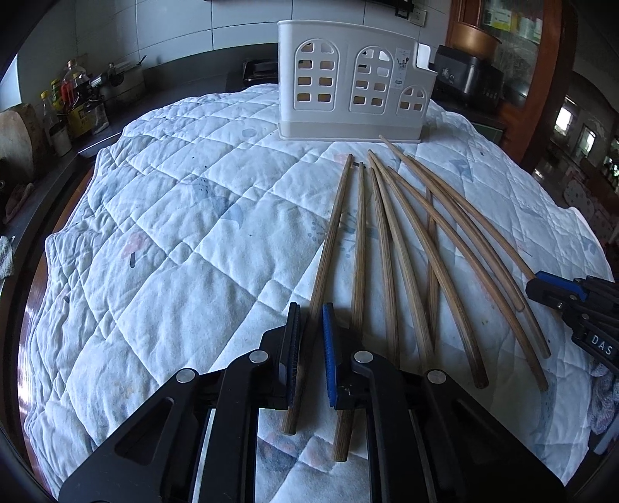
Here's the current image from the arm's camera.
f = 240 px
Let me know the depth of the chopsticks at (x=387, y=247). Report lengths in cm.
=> Approximately 15.3 centimeters
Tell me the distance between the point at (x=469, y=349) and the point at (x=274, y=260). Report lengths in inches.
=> Approximately 5.2 inches
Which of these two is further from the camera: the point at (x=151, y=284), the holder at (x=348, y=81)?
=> The holder at (x=348, y=81)
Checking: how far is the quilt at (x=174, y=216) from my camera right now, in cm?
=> Approximately 17.1 centimeters
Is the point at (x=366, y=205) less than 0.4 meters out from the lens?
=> Yes
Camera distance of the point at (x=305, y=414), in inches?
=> Approximately 3.7 inches
